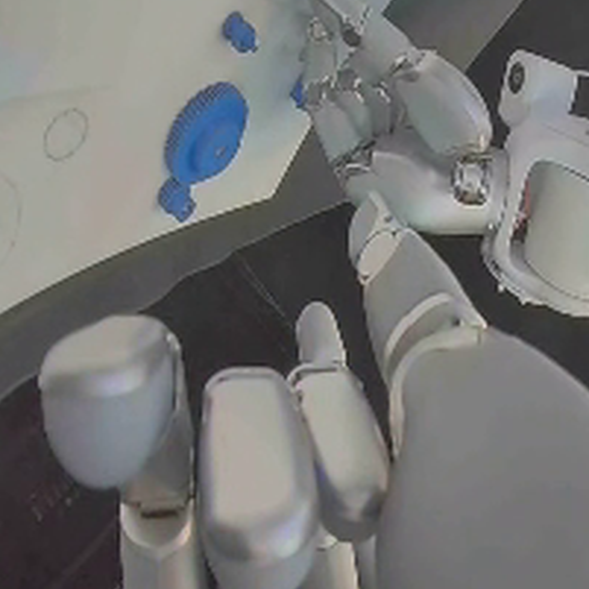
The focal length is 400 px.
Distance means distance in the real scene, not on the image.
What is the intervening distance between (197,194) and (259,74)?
0.300 feet

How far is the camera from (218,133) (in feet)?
0.85

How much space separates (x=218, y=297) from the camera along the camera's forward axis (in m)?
0.98

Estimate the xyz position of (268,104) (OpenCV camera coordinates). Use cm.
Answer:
(-2.6, -12.1, 31.6)

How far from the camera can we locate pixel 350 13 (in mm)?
212

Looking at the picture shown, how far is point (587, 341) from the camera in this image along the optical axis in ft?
2.99

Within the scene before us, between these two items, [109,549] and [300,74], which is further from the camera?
[109,549]

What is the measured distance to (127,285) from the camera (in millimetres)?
326

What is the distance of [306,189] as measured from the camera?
522 millimetres

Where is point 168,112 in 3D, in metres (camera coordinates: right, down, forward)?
(-0.079, -0.088, 0.237)

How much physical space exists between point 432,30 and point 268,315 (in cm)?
70.4

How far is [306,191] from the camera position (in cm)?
53.1

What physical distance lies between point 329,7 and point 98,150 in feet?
0.46

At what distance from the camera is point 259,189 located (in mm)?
414

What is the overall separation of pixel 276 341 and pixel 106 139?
2.759 ft

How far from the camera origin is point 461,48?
563 mm

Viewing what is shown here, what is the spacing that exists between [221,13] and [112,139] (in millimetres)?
78

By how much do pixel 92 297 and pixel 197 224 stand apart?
0.11 metres

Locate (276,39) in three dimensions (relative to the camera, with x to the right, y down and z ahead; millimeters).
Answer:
(-19, -140, 263)
